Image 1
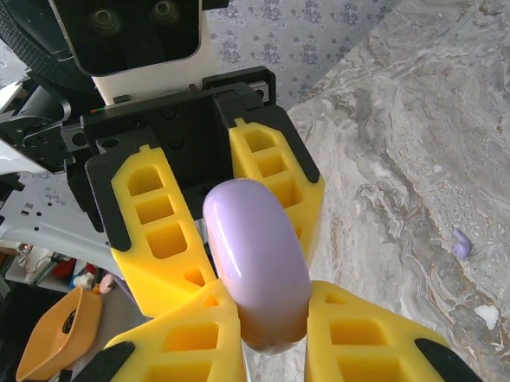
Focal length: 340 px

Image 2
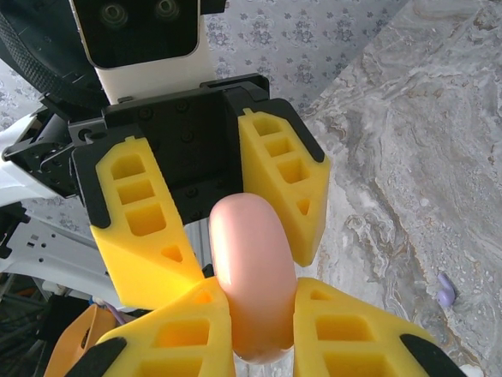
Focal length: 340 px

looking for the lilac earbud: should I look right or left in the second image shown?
Right.

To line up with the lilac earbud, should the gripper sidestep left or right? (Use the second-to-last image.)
Right.

